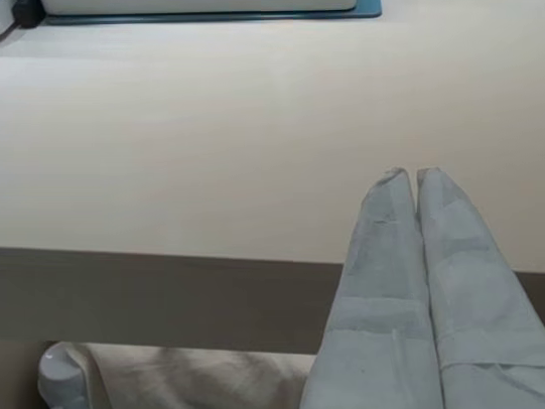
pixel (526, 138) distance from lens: 43.6cm.
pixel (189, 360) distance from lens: 71.3cm.
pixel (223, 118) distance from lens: 48.3cm.
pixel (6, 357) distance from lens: 68.9cm.
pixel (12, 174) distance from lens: 45.3cm.
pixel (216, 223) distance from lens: 40.1cm.
